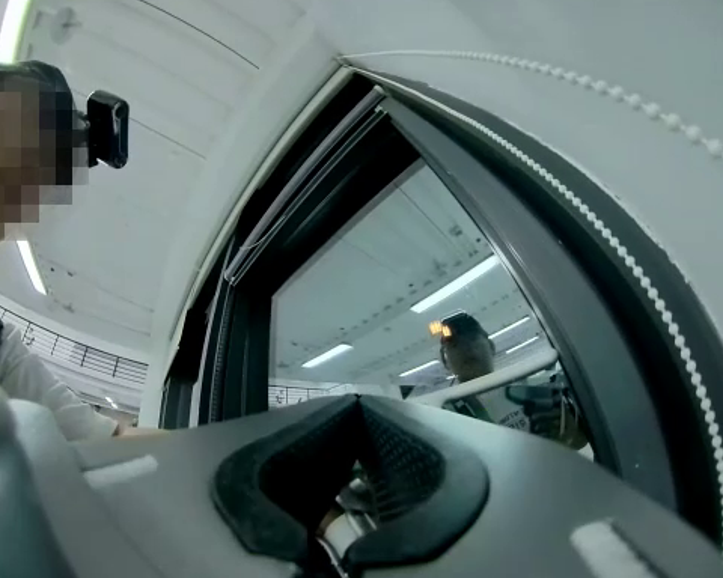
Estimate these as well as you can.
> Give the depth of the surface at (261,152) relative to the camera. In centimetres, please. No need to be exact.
103cm
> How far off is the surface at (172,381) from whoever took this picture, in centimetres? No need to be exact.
156cm
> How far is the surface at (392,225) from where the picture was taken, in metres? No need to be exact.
2.02m
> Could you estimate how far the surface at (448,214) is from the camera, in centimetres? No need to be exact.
199cm
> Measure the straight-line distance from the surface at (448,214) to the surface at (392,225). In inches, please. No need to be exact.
21in
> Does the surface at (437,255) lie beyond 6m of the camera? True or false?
false
